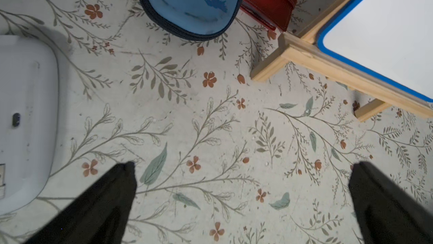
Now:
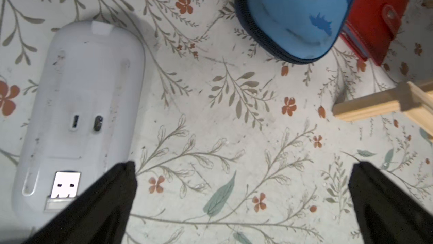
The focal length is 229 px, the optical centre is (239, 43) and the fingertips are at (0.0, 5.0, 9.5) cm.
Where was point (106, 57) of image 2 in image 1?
[15, 62]
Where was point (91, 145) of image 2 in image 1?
[11, 139]
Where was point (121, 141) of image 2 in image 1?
[43, 131]
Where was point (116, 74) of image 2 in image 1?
[28, 75]
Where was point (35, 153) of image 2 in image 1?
out of view
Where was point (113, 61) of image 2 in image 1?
[22, 64]
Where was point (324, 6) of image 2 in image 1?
out of view
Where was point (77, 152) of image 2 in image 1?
out of view
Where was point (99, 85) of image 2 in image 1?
[11, 87]
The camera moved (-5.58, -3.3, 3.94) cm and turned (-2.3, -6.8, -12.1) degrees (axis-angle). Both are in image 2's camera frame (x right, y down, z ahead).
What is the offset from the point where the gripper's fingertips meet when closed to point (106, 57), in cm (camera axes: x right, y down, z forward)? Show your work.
Same point in image 1: (15, 62)
Lens distortion: small
Corrected for the turn = (15, 62) rotated by (2.3, 6.8, 12.1) degrees = (64, 11)
Disparity in y = 11 - 57 = -46 px
Pixels from centre = 11 - 43 = -32 px
Depth = (focal length * move down - pixels from centre * move ahead) / disparity = (229 * (-3.3) - (-32) * 3.94) / (-46) = (-755.7 - (-126.08)) / (-46) = -629.62 / (-46) = 13.7 cm
Right of the camera = (x - centre x) * depth / focal length = (106 - 239) * 13.7 / 229 = -8.0 cm
Down from the camera = (y - centre y) * depth / focal length = (57 - 43) * 13.7 / 229 = 0.8 cm
From the fingertips = (right, down, depth) - fingertips = (-8.0, 0.8, 13.7) - (0.0, 5.0, 9.5) = (-8.0, -4.2, 4.2) cm
Is that point where the fingertips would close? no
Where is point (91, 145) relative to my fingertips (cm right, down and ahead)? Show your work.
Same point in image 1: (11, 139)
Lens distortion: small
Corrected for the turn = (11, 139) rotated by (2.3, 6.8, 12.1) degrees = (50, 78)
Disparity in y = 78 - 145 = -67 px
Pixels from centre = 78 - 43 = 35 px
Depth = (focal length * move down - pixels from centre * move ahead) / disparity = (229 * (-3.3) - 35 * 3.94) / (-67) = (-755.7 - 137.9) / (-67) = -893.6 / (-67) = 13.3 cm
Right of the camera: about -8.6 cm
Down from the camera: about 5.5 cm
From the fingertips = (right, down, depth) - fingertips = (-8.6, 5.5, 13.3) - (0.0, 5.0, 9.5) = (-8.6, 0.5, 3.8) cm
Is that point where the fingertips would close? no
